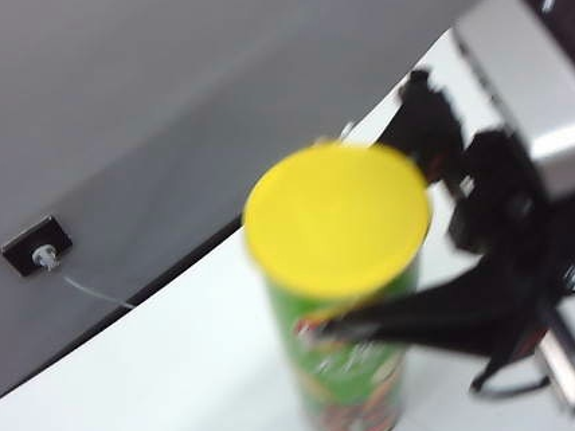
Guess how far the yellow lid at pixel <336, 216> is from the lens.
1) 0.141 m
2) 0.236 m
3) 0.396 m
2) 0.236 m
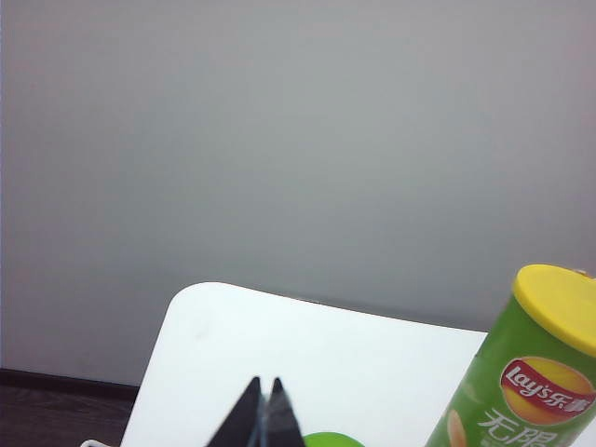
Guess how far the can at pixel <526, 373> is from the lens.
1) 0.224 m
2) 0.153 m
1) 0.224 m
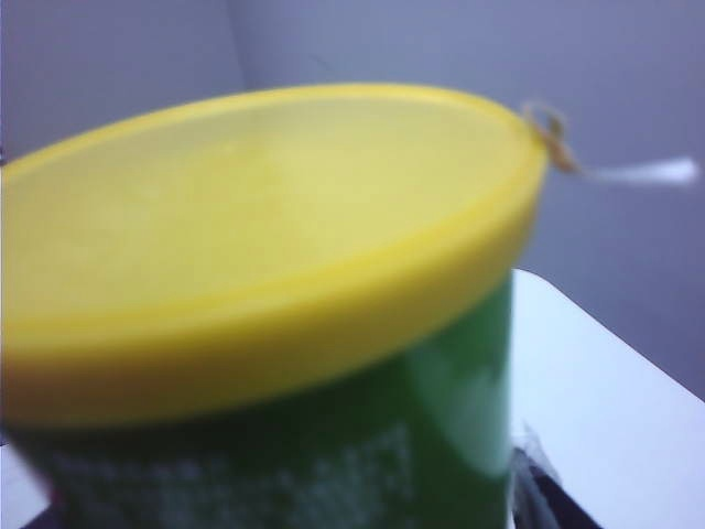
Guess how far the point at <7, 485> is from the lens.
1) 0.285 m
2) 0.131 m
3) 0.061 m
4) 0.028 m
1) 0.285 m
